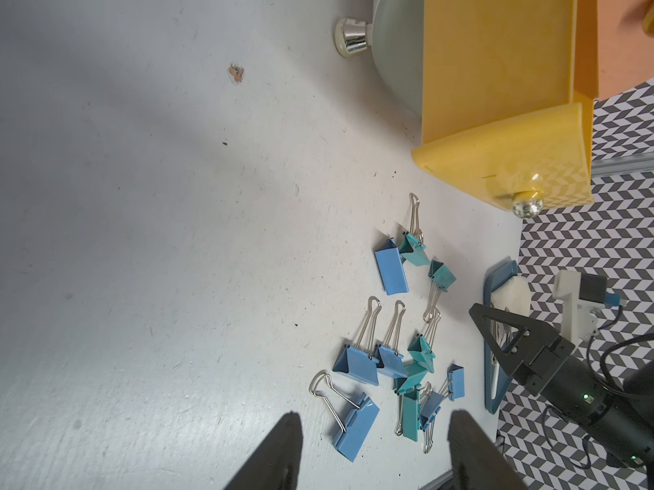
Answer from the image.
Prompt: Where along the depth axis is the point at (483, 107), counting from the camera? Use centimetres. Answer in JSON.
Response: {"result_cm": 13.4}

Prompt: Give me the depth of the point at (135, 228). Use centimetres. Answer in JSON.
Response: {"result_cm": 15.8}

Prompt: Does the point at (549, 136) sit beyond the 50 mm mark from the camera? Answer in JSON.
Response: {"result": true}

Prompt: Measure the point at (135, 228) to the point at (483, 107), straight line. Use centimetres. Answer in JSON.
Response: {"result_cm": 18.9}

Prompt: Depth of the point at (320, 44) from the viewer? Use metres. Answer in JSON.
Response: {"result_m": 0.242}

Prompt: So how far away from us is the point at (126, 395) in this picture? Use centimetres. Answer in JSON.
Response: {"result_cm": 15.4}

